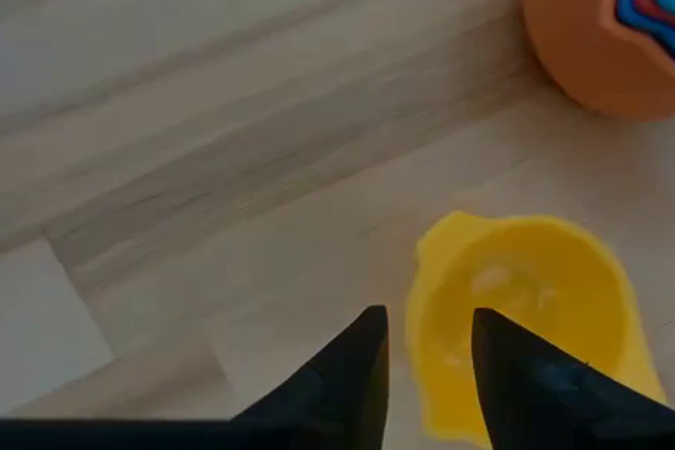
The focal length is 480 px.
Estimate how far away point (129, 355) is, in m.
0.14
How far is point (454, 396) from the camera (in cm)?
13.3
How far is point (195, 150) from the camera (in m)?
0.14
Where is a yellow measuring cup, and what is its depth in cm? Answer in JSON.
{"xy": [529, 267], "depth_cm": 14.8}
